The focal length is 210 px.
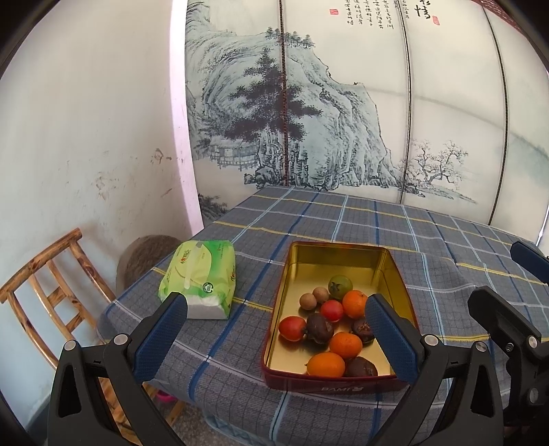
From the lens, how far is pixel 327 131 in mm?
733

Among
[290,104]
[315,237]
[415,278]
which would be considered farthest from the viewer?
[290,104]

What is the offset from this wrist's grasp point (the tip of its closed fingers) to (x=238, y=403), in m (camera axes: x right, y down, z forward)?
(-0.039, 0.148, 0.037)

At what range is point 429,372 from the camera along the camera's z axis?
0.151 feet

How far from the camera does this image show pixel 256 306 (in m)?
0.300

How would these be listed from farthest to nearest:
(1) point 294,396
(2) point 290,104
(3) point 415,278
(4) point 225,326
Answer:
(2) point 290,104, (3) point 415,278, (4) point 225,326, (1) point 294,396

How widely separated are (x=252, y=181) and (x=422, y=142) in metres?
0.759

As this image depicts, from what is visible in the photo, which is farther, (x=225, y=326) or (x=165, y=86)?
(x=165, y=86)

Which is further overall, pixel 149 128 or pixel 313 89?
pixel 149 128

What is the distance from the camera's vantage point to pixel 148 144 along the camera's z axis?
786 millimetres

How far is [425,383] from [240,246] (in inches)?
16.69

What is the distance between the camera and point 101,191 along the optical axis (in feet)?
2.036

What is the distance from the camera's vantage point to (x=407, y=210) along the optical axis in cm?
60.6

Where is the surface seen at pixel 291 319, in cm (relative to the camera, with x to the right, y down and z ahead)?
(2.0, 10.6, 24.2)

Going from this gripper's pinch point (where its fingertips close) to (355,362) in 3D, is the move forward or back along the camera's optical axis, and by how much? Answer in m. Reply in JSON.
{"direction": "forward", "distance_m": 0.050}

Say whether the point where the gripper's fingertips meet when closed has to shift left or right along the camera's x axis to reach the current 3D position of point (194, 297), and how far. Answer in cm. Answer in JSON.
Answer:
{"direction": "left", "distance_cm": 10.6}

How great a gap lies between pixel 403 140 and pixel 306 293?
0.718m

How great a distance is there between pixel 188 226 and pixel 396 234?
1.063 m

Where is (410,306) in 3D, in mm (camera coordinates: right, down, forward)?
(174, 95, 218)

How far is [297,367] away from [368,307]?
0.519 ft

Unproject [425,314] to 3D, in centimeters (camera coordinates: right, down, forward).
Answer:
(23.9, 13.1, 25.3)

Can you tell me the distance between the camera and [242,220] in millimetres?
554

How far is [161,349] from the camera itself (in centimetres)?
7.3

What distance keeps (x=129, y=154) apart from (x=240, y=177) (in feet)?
1.746

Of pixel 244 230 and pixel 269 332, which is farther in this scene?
pixel 244 230

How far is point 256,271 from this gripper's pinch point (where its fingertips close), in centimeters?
24.6

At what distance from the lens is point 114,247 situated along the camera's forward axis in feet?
2.360
